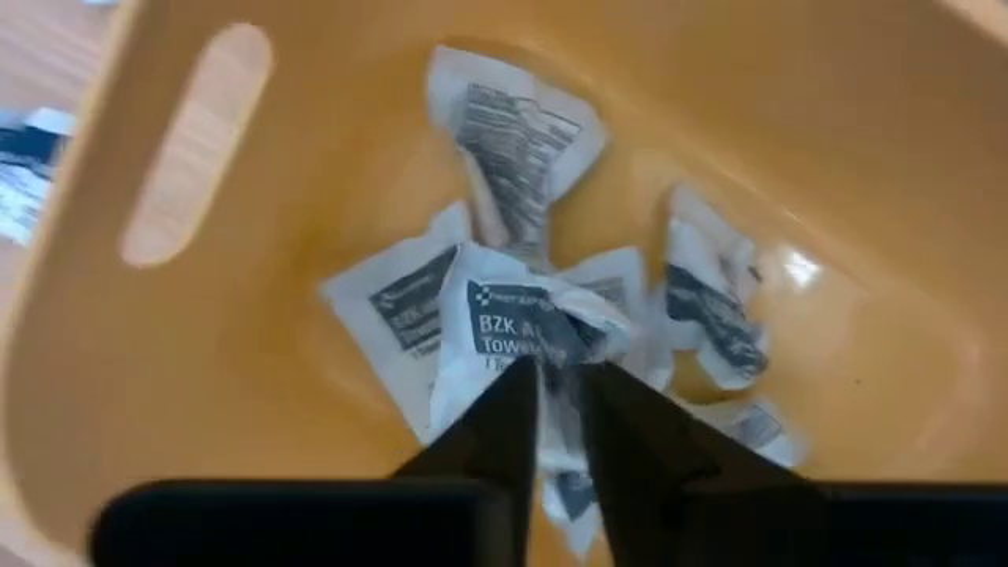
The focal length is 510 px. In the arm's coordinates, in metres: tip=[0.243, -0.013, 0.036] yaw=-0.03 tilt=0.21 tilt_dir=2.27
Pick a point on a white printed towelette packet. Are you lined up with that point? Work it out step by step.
White printed towelette packet: pixel (528, 322)
Spot straight below the gripper: (560, 344)
Gap right in the picture ~ -0.008 m
Gap up in the picture ~ 0.005 m
Picture right, in the arm's axes = (cos(yaw), sin(yaw)) = (cos(-0.03), sin(-0.03)) = (1.000, -0.030)
Picture up, in the arm's axes = (-sin(yaw), cos(yaw)) = (0.030, 1.000)
Move = gap right * picture right + gap up * picture up = -0.008 * (1.000, -0.030) + 0.005 * (0.030, 1.000) = (-0.008, 0.005) m
Target = tip + move = (0.243, -0.013) + (-0.008, 0.005) = (0.235, -0.008) m
Distance to move = sqrt((-0.008)**2 + 0.005**2) = 0.009 m
Lined up (within 0.02 m)? 0.009 < 0.02, so yes
